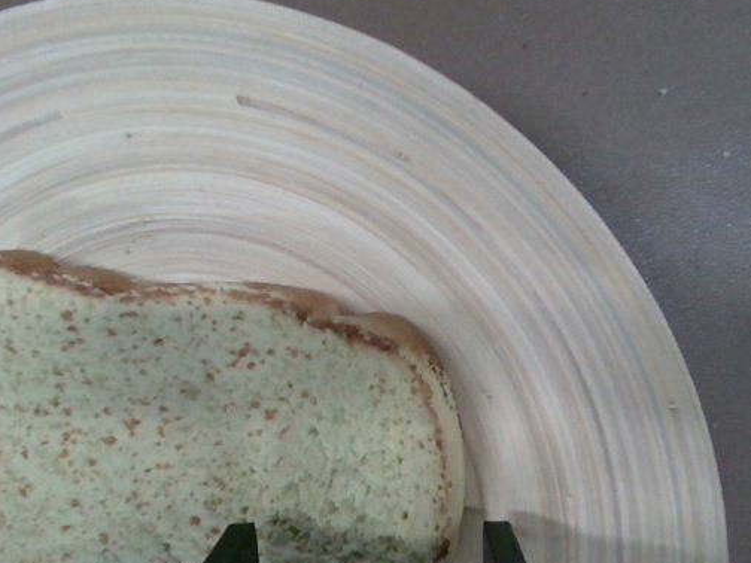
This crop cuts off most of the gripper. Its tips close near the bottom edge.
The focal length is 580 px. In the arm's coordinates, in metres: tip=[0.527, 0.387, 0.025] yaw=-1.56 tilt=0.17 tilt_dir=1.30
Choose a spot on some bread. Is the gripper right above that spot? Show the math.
Bread: pixel (163, 413)
Going straight down, the gripper lands at: (369, 547)
Offset right in the picture: about -0.056 m
Offset up in the picture: about 0.040 m
Picture right, in the arm's axes = (cos(yaw), sin(yaw)) = (cos(-1.56), sin(-1.56)) = (0.011, -1.000)
Picture up, in the arm's axes = (-sin(yaw), cos(yaw)) = (1.000, 0.011)
Move = offset right * picture right + offset up * picture up = -0.056 * (0.011, -1.000) + 0.040 * (1.000, 0.011) = (0.039, 0.056) m
Target = tip + move = (0.527, 0.387) + (0.039, 0.056) = (0.566, 0.443) m
Distance to move = sqrt(0.039^2 + 0.056^2) = 0.068 m
Lined up (within 0.02 m)? 0.068 >= 0.02, so no
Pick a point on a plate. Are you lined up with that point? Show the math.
Plate: pixel (173, 134)
Going straight down, the gripper lands at: (369, 547)
Offset right in the picture: about -0.051 m
Offset up in the picture: about 0.116 m
Picture right, in the arm's axes = (cos(yaw), sin(yaw)) = (cos(-1.56), sin(-1.56)) = (0.011, -1.000)
Picture up, in the arm's axes = (-sin(yaw), cos(yaw)) = (1.000, 0.011)
Move = offset right * picture right + offset up * picture up = -0.051 * (0.011, -1.000) + 0.116 * (1.000, 0.011) = (0.115, 0.052) m
Target = tip + move = (0.527, 0.387) + (0.115, 0.052) = (0.642, 0.439) m
Distance to move = sqrt(0.115^2 + 0.052^2) = 0.126 m
Lined up (within 0.02 m)? 0.126 >= 0.02, so no
